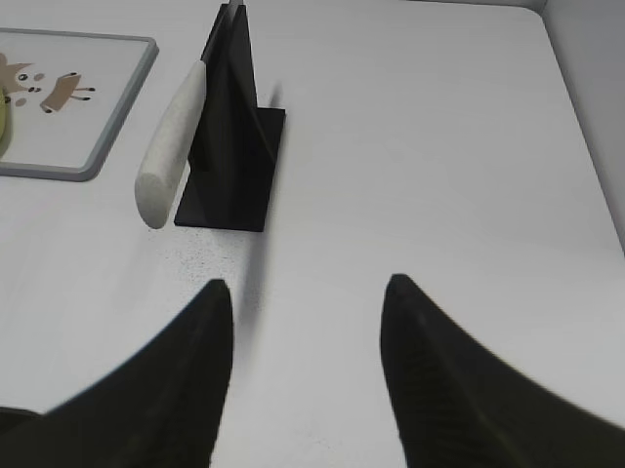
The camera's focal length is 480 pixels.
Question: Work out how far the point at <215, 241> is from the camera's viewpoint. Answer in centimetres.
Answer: Roughly 41.6 cm.

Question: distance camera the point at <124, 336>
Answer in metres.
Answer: Somewhere near 0.363 m.

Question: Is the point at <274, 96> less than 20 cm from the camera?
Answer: No

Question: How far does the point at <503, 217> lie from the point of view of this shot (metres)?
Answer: Roughly 0.434 m from the viewpoint.

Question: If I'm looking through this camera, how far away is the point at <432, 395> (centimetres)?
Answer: Close to 8.6 cm.

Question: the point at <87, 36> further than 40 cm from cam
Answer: Yes

